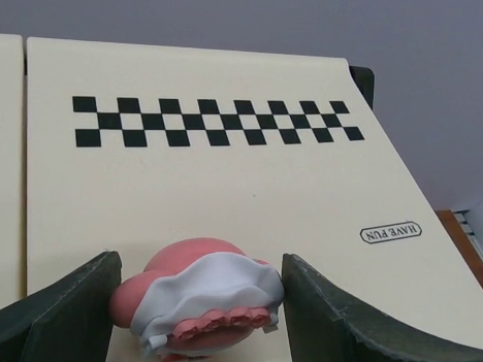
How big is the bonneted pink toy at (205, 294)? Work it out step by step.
True span ≈ 4.6 cm
Endpoints: (130, 329), (270, 265)
Apparent span = √((270 − 130)² + (329 − 265)²) = 154 px
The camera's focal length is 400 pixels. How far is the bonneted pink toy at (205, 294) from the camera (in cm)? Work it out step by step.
Distance = focal length × true span ÷ apparent span = 400 × 4.6 ÷ 154 = 11.9 cm
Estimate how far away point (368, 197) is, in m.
0.240
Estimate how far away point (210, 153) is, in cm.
22.8
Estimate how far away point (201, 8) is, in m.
0.387
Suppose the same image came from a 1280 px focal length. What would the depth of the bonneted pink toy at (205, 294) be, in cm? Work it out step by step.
Distance = focal length × true span ÷ apparent span = 1280 × 4.6 ÷ 154 = 38.2 cm
